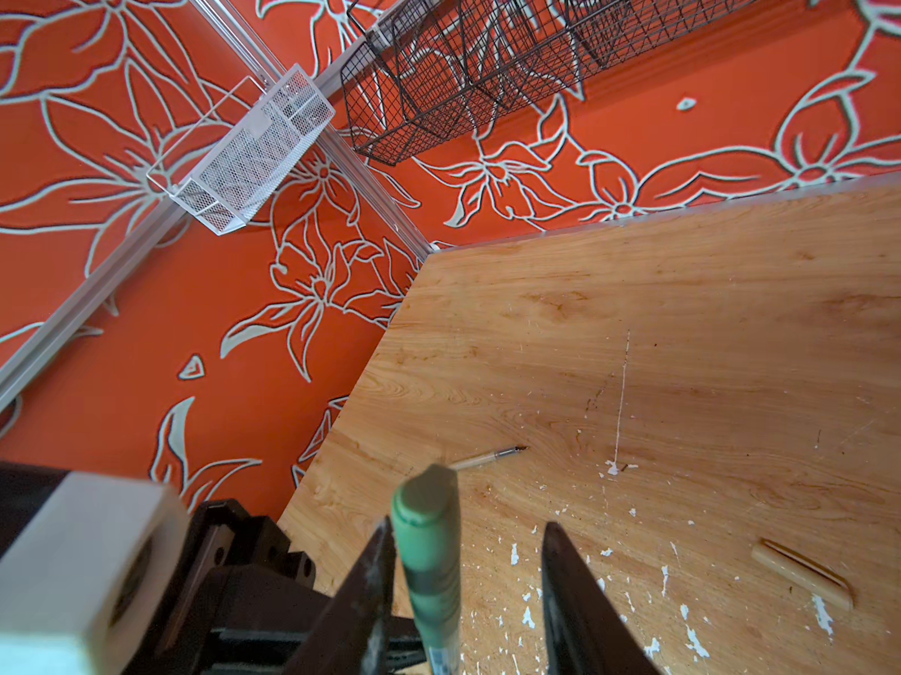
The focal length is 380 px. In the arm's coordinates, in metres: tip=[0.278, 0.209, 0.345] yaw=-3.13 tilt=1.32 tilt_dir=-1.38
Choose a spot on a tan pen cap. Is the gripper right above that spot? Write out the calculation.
Tan pen cap: pixel (802, 575)
Where the gripper would land: below the image
Gap right in the image ~ 0.079 m
Gap up in the image ~ 0.054 m
Image right, in the arm's axes = (cos(yaw), sin(yaw)) = (cos(-3.13), sin(-3.13)) = (-1.000, -0.012)
Image up, in the arm's axes = (-sin(yaw), cos(yaw)) = (0.012, -1.000)
Move = gap right * image right + gap up * image up = 0.079 * (-1.000, -0.012) + 0.054 * (0.012, -1.000) = (-0.078, -0.055) m
New position = tip + move = (0.278, 0.209) + (-0.078, -0.055) = (0.200, 0.154) m
Distance to move = sqrt((-0.078)**2 + (-0.055)**2) = 0.095 m
Lined up (within 0.02 m)? 0.095 >= 0.02, so no
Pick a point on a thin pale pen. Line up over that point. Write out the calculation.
Thin pale pen: pixel (490, 457)
Where the gripper would land: below the image
Gap right in the image ~ -0.188 m
Gap up in the image ~ 0.219 m
Image right, in the arm's axes = (cos(yaw), sin(yaw)) = (cos(-3.13), sin(-3.13)) = (-1.000, -0.012)
Image up, in the arm's axes = (-sin(yaw), cos(yaw)) = (0.012, -1.000)
Move = gap right * image right + gap up * image up = -0.188 * (-1.000, -0.012) + 0.219 * (0.012, -1.000) = (0.191, -0.217) m
New position = tip + move = (0.278, 0.209) + (0.191, -0.217) = (0.469, -0.008) m
Distance to move = sqrt(0.191**2 + (-0.217)**2) = 0.289 m
Lined up before moving (within 0.02 m)? 0.289 >= 0.02, so no
